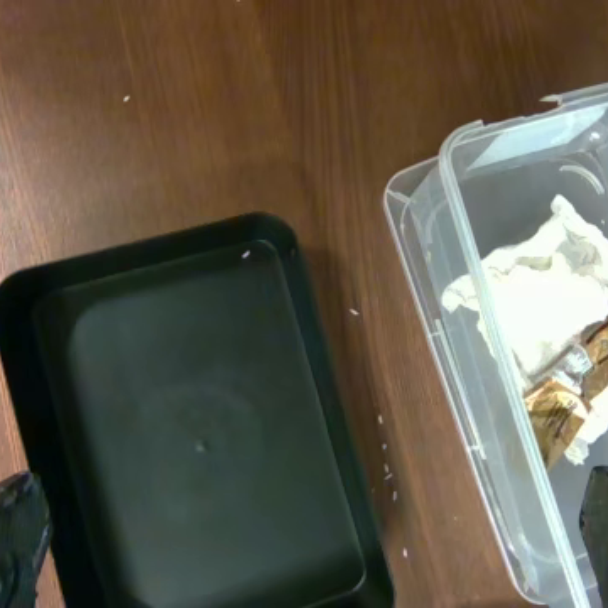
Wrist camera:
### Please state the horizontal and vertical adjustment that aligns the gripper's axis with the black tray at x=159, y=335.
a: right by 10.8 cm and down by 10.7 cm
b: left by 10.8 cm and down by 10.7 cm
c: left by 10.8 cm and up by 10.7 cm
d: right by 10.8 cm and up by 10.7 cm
b: left by 10.8 cm and down by 10.7 cm

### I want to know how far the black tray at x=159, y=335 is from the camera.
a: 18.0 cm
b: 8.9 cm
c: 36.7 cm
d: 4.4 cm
c: 36.7 cm

